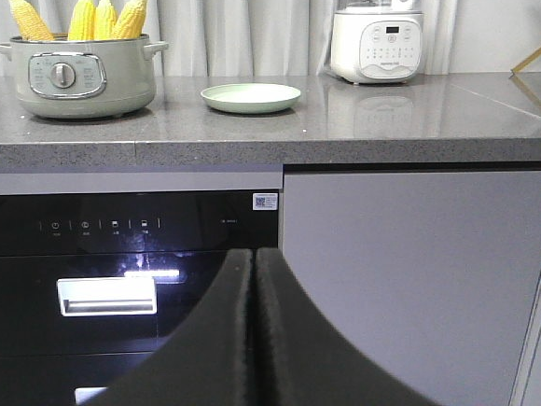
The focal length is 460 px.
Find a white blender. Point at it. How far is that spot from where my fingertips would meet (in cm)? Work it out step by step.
Where the fingertips would meet: at (256, 283), depth ≈ 12.0 cm
White blender: at (379, 18), depth ≈ 112.9 cm
Forward = object depth − fingertip depth = 112.9 − 12.0 = 100.9 cm
Right of the fingertips ≈ 29.8 cm
Down from the fingertips ≈ -39.1 cm
Distance = √(forward² + right² + down²) = √(100.9² + 29.8² + (-39.1)²) = 112.2 cm
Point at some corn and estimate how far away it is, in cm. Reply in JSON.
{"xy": [33, 27], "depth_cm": 90.5}
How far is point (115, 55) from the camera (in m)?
0.810
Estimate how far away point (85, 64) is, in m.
0.787
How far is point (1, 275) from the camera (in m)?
0.806
